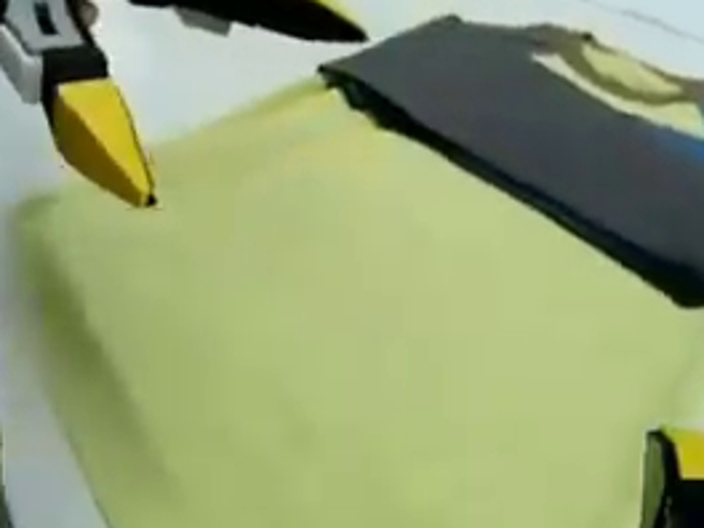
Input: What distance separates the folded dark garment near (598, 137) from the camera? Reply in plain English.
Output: That's 301 millimeters.
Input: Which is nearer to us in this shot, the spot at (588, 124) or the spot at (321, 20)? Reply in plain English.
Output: The spot at (321, 20) sits closer.
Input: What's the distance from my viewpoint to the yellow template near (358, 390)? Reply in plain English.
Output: It's about 213 millimeters away.
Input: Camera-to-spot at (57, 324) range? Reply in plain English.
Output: I'd estimate 251 millimeters.
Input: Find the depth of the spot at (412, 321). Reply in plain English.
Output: Roughly 234 millimeters from the viewpoint.
